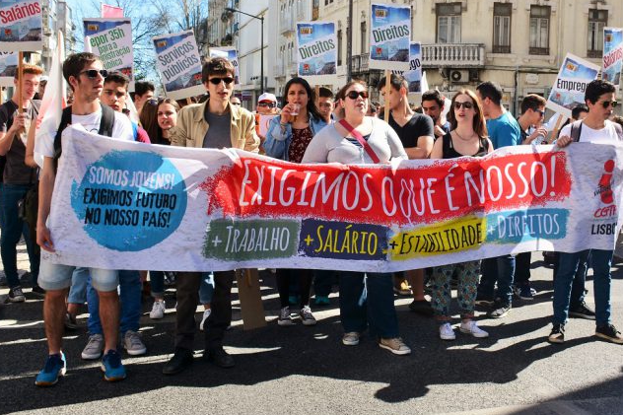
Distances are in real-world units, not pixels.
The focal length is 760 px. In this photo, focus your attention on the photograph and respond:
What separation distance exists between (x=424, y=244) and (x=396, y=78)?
2.24 m

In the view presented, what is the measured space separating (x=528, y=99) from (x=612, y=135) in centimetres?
207

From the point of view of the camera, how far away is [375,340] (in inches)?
235

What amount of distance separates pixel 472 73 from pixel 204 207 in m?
29.3

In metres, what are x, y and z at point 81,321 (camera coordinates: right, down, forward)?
(-1.97, 0.98, 6.50)

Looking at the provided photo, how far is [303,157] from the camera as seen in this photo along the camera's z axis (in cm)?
616

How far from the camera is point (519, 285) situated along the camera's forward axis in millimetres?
7761

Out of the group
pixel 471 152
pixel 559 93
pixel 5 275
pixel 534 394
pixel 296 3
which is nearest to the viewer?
pixel 534 394

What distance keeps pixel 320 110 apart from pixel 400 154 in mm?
1644

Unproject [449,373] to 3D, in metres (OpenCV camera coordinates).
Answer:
(0.95, 1.14, 5.22)

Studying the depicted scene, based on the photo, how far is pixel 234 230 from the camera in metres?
5.21

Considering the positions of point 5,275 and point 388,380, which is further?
point 5,275

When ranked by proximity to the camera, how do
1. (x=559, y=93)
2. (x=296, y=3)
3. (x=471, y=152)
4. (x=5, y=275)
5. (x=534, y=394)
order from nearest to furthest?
(x=534, y=394)
(x=471, y=152)
(x=5, y=275)
(x=559, y=93)
(x=296, y=3)

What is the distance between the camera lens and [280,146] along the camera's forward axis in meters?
6.74

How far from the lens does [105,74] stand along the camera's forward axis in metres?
5.03

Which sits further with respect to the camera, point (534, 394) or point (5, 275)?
point (5, 275)

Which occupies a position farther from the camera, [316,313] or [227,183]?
[316,313]

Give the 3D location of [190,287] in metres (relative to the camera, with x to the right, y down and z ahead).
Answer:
(-0.82, 0.54, 5.16)

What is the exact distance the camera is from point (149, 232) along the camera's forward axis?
4994 mm

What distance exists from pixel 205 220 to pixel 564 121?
6.91 meters

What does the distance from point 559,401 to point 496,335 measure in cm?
156

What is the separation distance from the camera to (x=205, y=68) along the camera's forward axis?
5373mm

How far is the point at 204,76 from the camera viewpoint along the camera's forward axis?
544 cm
